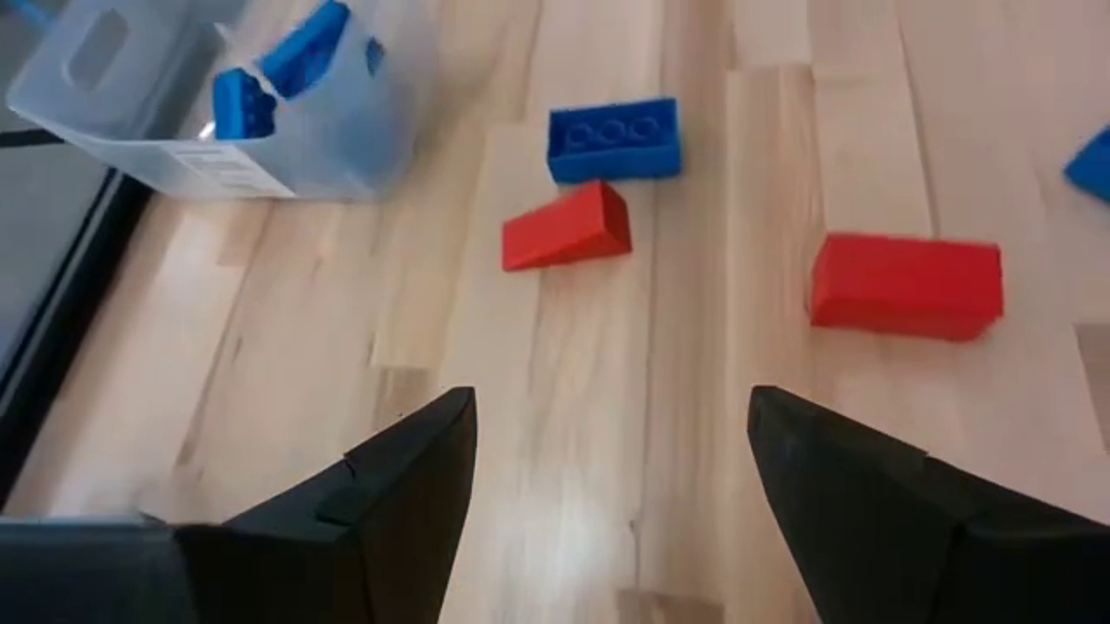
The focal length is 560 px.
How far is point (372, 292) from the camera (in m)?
0.29
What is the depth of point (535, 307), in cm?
27.0
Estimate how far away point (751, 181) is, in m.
0.27
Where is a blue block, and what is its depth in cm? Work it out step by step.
Location: (614, 141)
Edges: (548, 148), (679, 136)
Size in the image = sqrt((679 - 548)^2 + (148 - 136)^2) = 132 px
Actual size: about 6.4 cm
Distance from the camera = focal length * actual size / size in the image = 560 * 6.4 / 132 = 27.2 cm
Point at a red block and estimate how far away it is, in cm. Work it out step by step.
Location: (911, 286)
Edges: (904, 333), (912, 240)
Size in the image = sqrt((912 - 904)^2 + (333 - 240)^2) = 93 px
Actual size: about 3.7 cm
Distance from the camera = focal length * actual size / size in the image = 560 * 3.7 / 93 = 22.3 cm
